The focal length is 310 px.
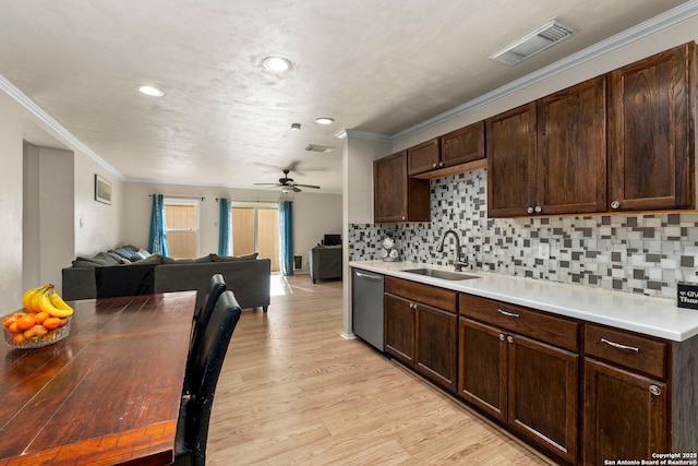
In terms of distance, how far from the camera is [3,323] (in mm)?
1159

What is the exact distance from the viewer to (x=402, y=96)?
2658 millimetres

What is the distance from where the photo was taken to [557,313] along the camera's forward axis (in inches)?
61.4

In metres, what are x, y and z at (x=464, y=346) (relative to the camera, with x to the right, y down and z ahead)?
(0.78, 0.77, 2.09)

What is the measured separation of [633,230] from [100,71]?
365cm

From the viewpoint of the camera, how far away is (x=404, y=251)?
3715mm

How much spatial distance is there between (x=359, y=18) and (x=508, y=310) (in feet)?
6.02

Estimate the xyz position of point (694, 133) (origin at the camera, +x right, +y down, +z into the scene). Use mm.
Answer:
(1531, -440, 1374)

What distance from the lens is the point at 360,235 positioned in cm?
360

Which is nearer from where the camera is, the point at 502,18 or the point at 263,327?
the point at 502,18

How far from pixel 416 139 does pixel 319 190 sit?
223 inches

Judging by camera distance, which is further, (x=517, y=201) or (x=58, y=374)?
(x=517, y=201)

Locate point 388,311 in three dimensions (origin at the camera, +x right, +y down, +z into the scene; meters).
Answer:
(0.37, 0.73, 2.89)

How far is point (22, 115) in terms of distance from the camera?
8.80 ft

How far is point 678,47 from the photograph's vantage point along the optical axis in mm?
1407

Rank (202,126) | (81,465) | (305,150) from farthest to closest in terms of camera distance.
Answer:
(305,150) > (202,126) > (81,465)

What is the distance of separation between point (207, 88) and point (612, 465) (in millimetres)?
3371

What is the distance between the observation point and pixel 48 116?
3.09 m

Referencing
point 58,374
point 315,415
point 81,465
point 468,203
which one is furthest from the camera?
point 468,203

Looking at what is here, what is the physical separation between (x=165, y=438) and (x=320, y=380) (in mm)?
1998

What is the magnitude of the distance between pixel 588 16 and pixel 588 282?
1539mm

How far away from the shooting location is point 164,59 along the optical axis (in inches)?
81.6

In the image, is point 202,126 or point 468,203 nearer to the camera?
point 468,203
